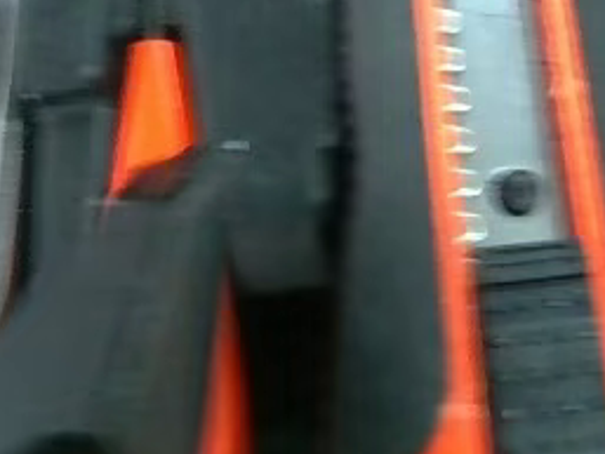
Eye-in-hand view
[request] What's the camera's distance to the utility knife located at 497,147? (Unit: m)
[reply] Roughly 0.103 m
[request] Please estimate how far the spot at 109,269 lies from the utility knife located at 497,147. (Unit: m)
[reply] Roughly 0.046 m
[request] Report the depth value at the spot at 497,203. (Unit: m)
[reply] Roughly 0.101 m
